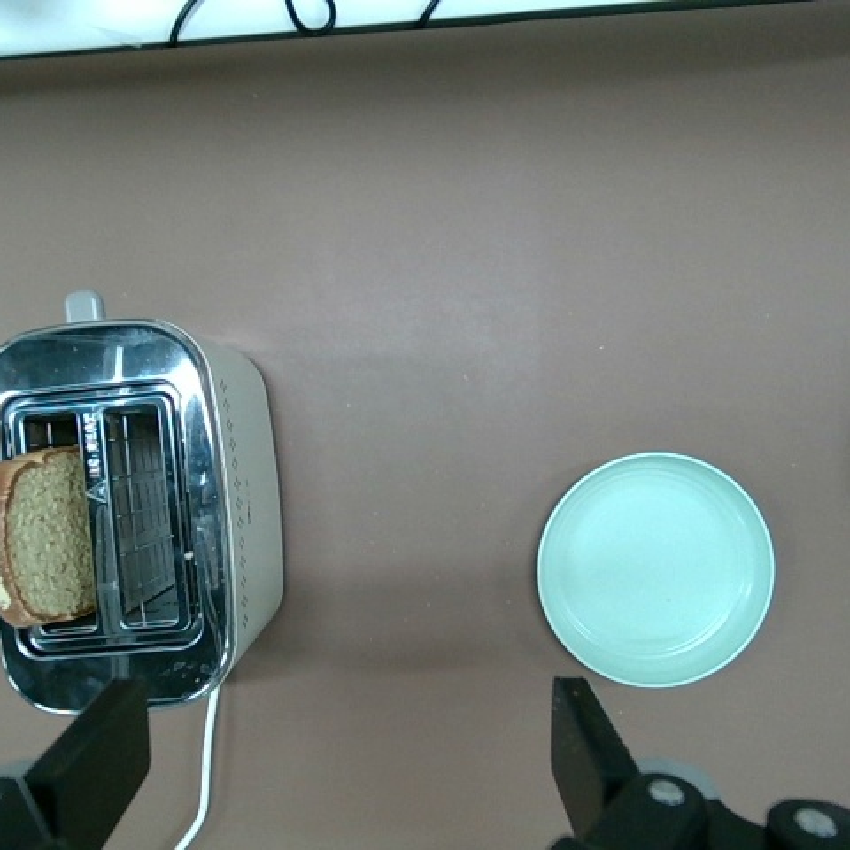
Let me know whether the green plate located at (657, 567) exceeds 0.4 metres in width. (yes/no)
No.

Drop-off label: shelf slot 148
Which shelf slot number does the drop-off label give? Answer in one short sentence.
The label gives shelf slot 148.

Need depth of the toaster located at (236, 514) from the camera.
0.450 metres.

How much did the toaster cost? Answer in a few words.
Can't tell from the photo

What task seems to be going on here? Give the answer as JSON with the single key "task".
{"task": "moving bread from the toaster to the plate"}

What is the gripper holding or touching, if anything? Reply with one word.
Nothing

